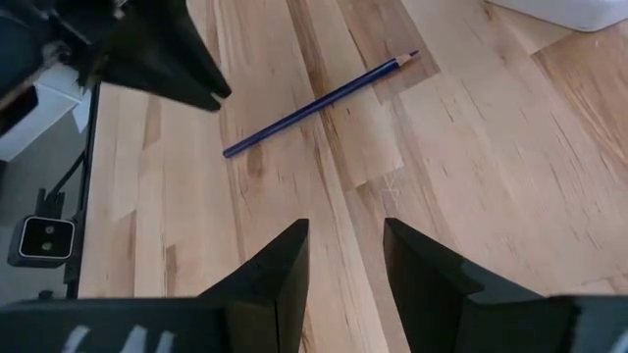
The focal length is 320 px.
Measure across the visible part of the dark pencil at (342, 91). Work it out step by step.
True size ≈ 17.6 cm
Edges: (224, 156), (417, 51)
Size in pixels = √((417 − 224)² + (156 − 51)²) = 220 px
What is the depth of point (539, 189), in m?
0.16
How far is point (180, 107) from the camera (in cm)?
34.4
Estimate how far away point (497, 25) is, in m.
0.20
